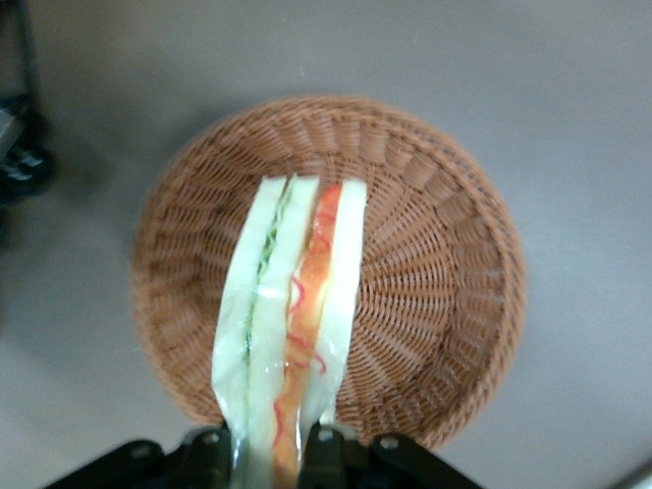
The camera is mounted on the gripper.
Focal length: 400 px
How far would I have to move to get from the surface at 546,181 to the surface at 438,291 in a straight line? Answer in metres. 0.122
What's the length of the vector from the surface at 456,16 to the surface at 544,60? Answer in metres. 0.074
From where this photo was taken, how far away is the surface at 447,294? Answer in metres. 0.326
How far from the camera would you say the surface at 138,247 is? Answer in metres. 0.297
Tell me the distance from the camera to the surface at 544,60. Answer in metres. 0.297
